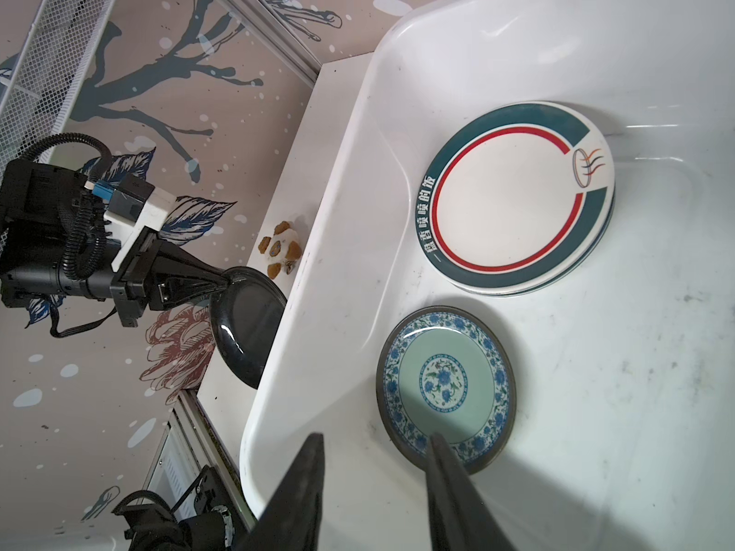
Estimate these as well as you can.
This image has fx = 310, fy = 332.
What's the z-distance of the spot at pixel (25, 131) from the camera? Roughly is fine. 42cm.
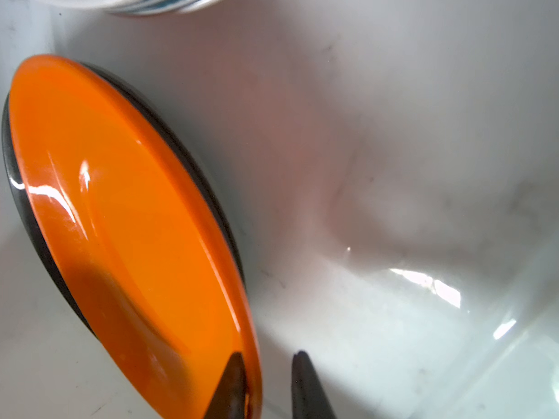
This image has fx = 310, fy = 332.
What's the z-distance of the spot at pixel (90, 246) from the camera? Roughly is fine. 15cm.
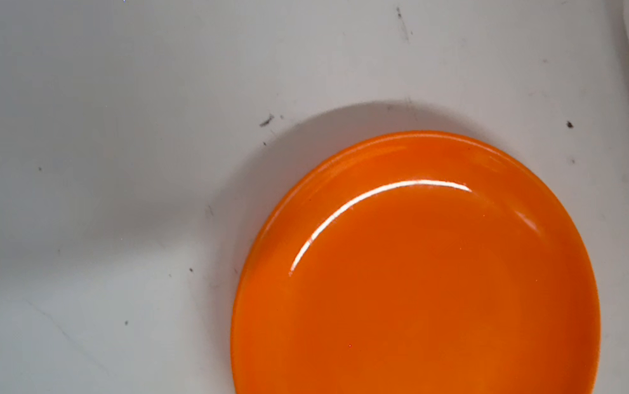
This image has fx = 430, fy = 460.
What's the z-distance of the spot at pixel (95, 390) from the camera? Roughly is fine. 17cm.
